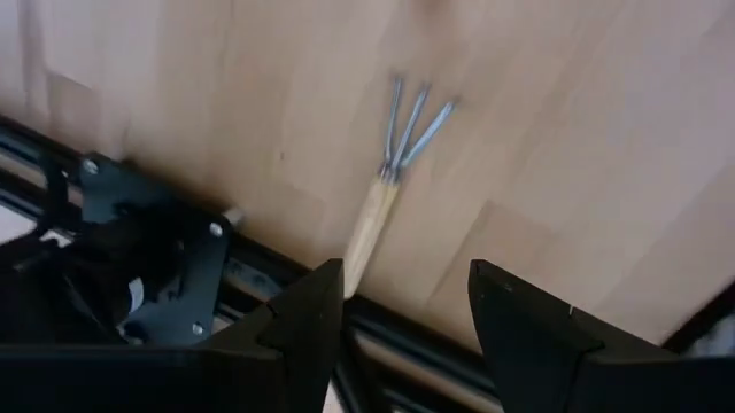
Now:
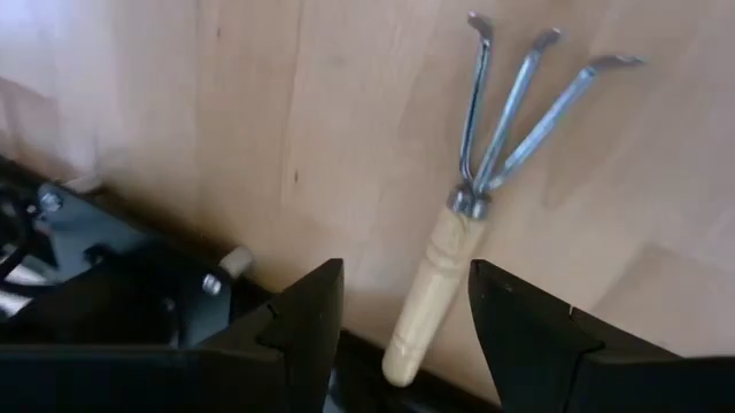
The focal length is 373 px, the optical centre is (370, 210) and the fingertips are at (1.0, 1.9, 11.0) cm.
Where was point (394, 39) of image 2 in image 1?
[349, 74]
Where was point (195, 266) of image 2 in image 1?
[203, 217]
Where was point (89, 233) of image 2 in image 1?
[117, 192]
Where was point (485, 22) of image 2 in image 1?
[399, 72]
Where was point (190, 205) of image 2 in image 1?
[199, 173]
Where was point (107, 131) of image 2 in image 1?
[138, 117]
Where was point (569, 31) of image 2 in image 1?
[444, 79]
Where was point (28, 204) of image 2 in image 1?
[63, 170]
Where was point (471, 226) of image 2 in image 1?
[389, 190]
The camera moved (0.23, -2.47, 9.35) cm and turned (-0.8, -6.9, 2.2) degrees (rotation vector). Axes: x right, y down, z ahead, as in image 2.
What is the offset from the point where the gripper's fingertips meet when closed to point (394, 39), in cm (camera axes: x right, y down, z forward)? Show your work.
In image 1: (349, 74)
Lens distortion: small
Corrected for the turn = (349, 74) rotated by (0.8, 6.9, -2.2) degrees = (389, 68)
Disparity in y = 68 - 39 = 29 px
Pixels from centre = 68 - 210 = -142 px
Depth = (focal length * move down - pixels from centre * move ahead) / disparity = (373 * (-2.47) - (-142) * 9.35) / 29 = (-921.31 - (-1327.7)) / 29 = 406.39 / 29 = 14.0 cm
Right of the camera = (x - centre x) * depth / focal length = (394 - 370) * 14.0 / 373 = 0.9 cm
Down from the camera = (y - centre y) * depth / focal length = (39 - 210) * 14.0 / 373 = -6.4 cm
From the fingertips = (right, down, depth) - fingertips = (0.9, -6.4, 14.0) - (1.0, 1.9, 11.0) = (-0.1, -8.3, 3.0) cm
Between the fingers? no
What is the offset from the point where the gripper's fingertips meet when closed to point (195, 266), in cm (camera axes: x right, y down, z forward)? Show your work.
In image 1: (203, 217)
Lens distortion: small
Corrected for the turn = (203, 217) rotated by (0.8, 6.9, -2.2) degrees = (255, 217)
Disparity in x = 255 - 195 = 60 px
Pixels from centre = 255 - 370 = -115 px
Depth = (focal length * move right - pixels from centre * move ahead) / disparity = (373 * 0.23 - (-115) * 9.35) / 60 = (85.79 - (-1075.25)) / 60 = 1161.04 / 60 = 19.4 cm
Right of the camera = (x - centre x) * depth / focal length = (195 - 370) * 19.4 / 373 = -9.1 cm
Down from the camera = (y - centre y) * depth / focal length = (266 - 210) * 19.4 / 373 = 2.9 cm
From the fingertips = (right, down, depth) - fingertips = (-9.1, 2.9, 19.4) - (1.0, 1.9, 11.0) = (-10.1, 1.0, 8.4) cm
Between the fingers? no
